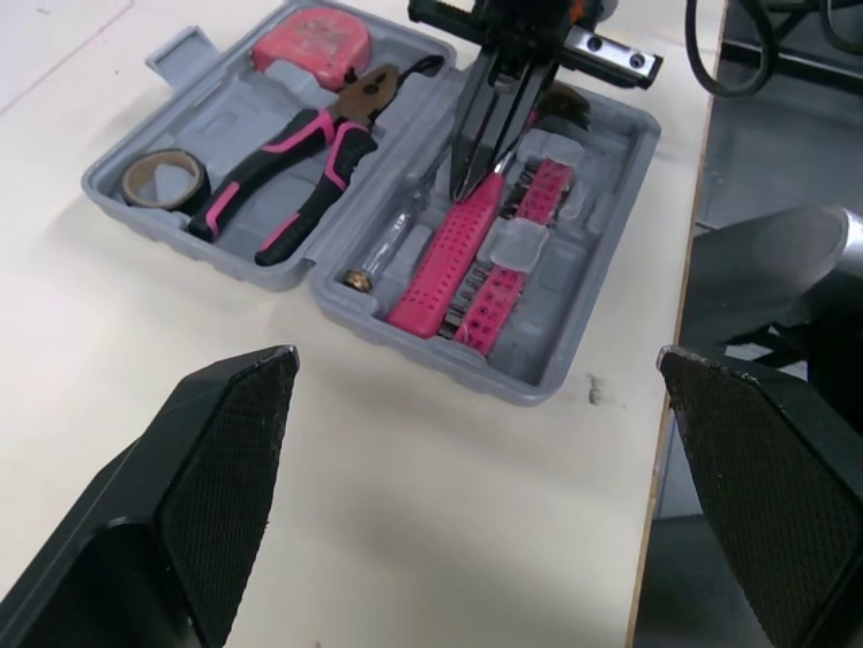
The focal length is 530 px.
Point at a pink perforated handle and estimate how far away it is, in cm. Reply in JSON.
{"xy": [418, 313], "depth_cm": 23.2}
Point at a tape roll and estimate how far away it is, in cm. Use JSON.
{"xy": [139, 174], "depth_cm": 26.8}
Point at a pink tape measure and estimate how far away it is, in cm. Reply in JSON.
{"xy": [325, 41], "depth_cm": 31.6}
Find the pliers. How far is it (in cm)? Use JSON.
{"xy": [340, 127], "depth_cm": 28.5}
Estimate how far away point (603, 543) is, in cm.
20.9
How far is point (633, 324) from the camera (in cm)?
26.0
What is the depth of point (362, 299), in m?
0.237
